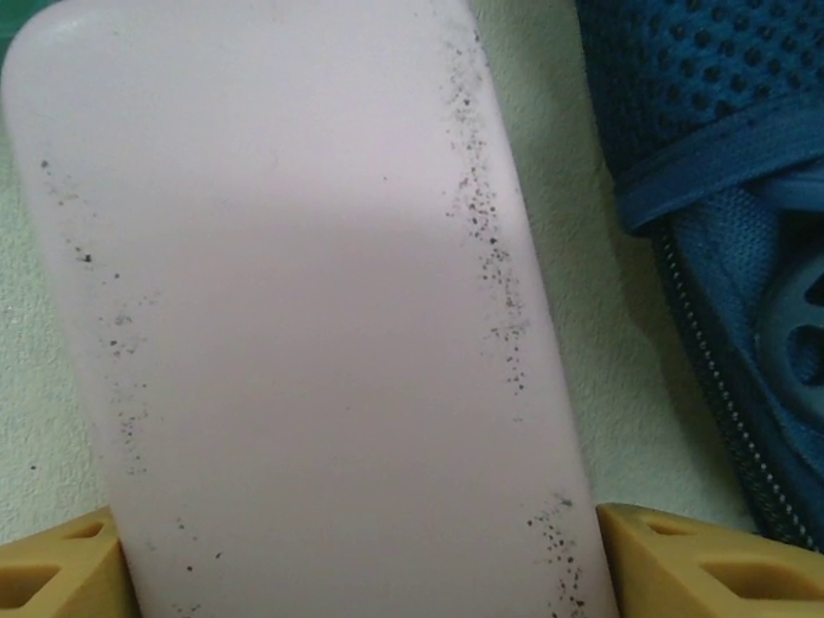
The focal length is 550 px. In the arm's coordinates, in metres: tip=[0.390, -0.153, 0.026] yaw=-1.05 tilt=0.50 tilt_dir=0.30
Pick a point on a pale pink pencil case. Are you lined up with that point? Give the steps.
Pale pink pencil case: pixel (309, 348)
Spot straight below the gripper: (384, 536)
Offset right in the image ≈ -0.012 m
Offset up in the image ≈ 0.033 m
Image right, in the arm's axes = (cos(yaw), sin(yaw)) = (cos(-1.05), sin(-1.05)) = (0.498, -0.867)
Image up, in the arm's axes = (-sin(yaw), cos(yaw)) = (0.867, 0.498)
Move = offset right · image right + offset up · image up = -0.012 · (0.498, -0.867) + 0.033 · (0.867, 0.498) = (0.023, 0.027) m
Target = tip + move = (0.390, -0.153) + (0.023, 0.027) = (0.413, -0.126) m
Distance to move = √(0.023² + 0.027²) = 0.035 m
Lined up (within 0.02 m)? 0.035 ≥ 0.02, so no
